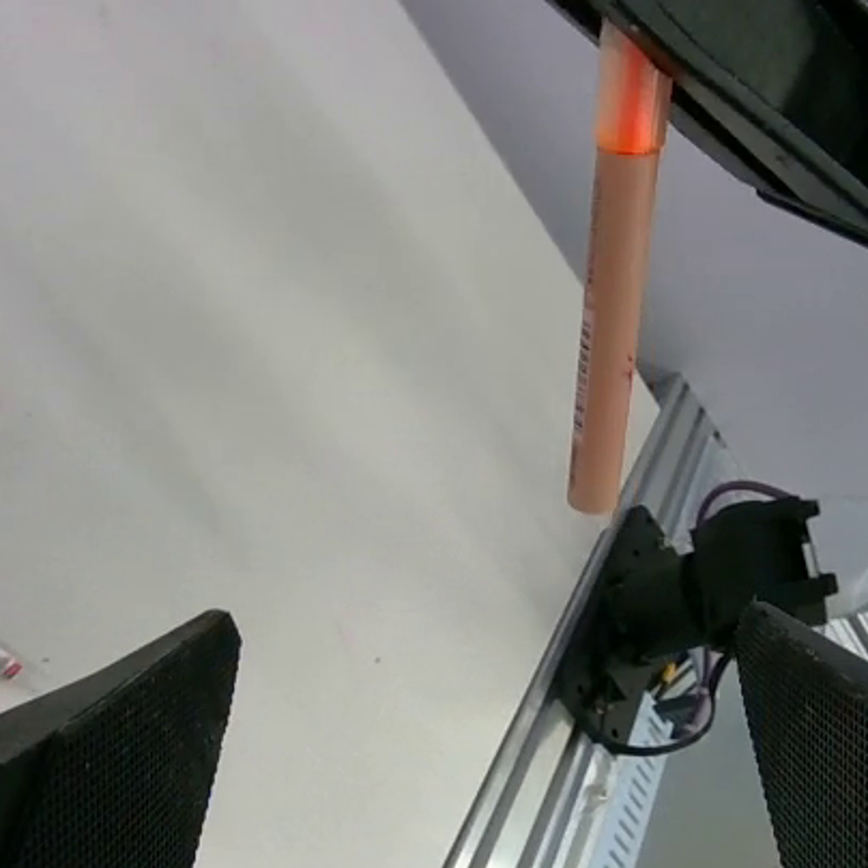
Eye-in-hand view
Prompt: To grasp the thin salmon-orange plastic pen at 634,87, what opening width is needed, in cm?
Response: I'd put it at 1.1 cm.

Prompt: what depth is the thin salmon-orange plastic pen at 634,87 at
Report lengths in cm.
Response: The camera is 13.7 cm from the thin salmon-orange plastic pen at 634,87.

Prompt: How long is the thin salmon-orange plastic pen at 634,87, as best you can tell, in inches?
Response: It measures roughly 3.6 in.

